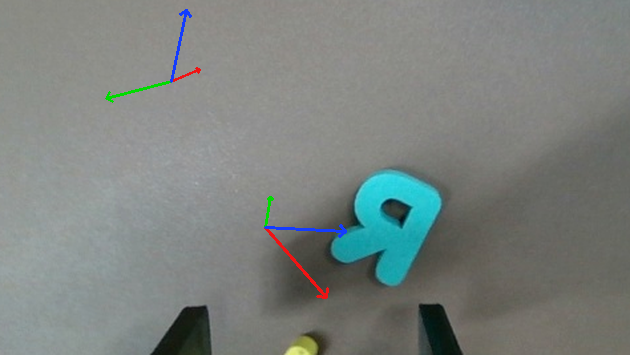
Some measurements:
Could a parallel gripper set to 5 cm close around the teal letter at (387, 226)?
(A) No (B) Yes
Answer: B
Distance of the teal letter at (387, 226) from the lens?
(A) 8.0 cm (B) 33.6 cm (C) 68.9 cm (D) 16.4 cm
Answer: D
